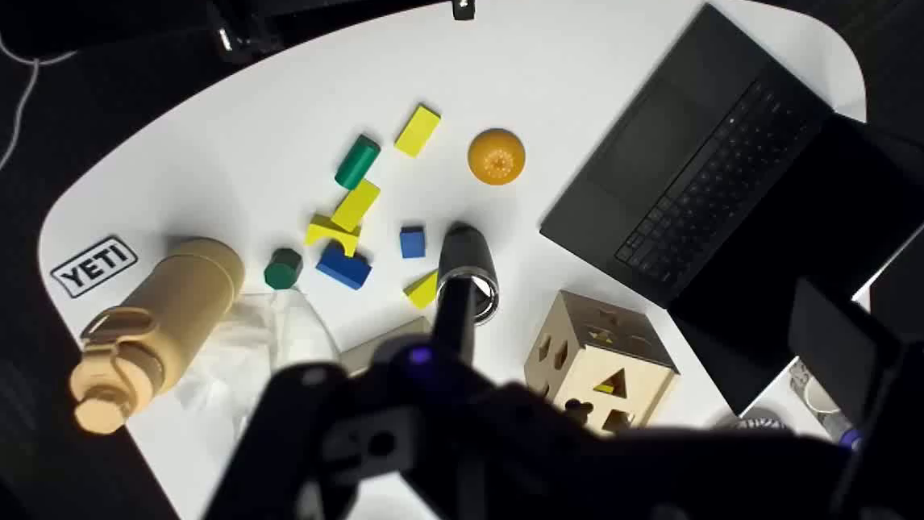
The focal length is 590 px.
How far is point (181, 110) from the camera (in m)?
0.686
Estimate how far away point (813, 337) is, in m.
0.148
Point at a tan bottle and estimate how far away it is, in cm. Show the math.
Position in the image: (183, 310)
Edges: (124, 301), (184, 369)
Size in pixels = √((184 − 124)² + (369 − 301)²) = 91 px
Actual size ≈ 9.7 cm
Depth = focal length × actual size / size in pixels = 590 × 9.7 / 91 = 62.9 cm
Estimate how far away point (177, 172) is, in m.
0.714
